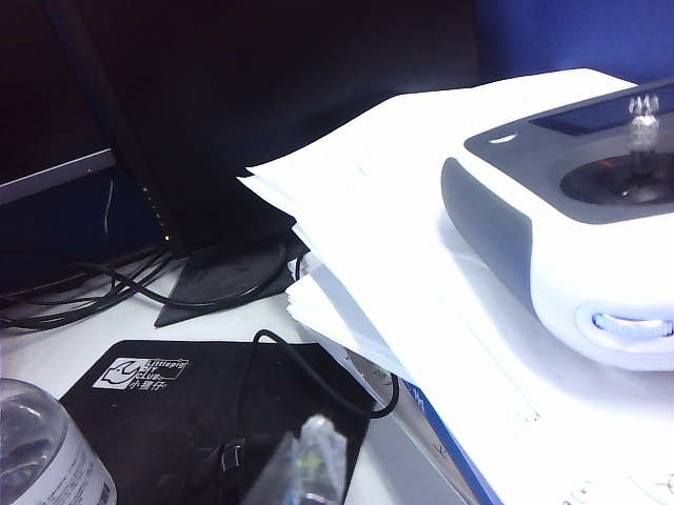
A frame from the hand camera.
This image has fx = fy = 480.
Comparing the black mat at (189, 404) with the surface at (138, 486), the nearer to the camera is the surface at (138, 486).
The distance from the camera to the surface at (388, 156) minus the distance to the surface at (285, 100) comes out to -10.5cm.
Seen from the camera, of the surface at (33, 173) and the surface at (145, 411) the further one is the surface at (33, 173).
